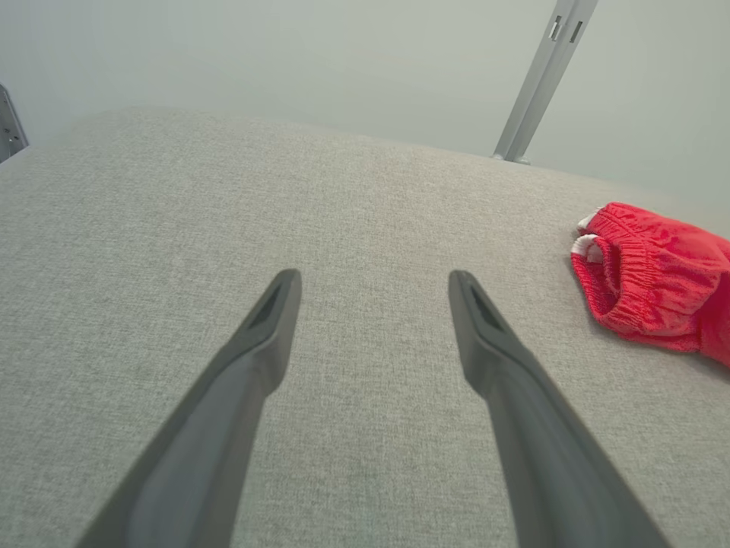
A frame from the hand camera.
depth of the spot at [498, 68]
About 26.2in.
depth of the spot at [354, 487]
About 6.1in.
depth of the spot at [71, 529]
About 5.0in.
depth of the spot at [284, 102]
About 26.6in.
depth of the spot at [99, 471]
About 5.5in.
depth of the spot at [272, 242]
About 9.4in.
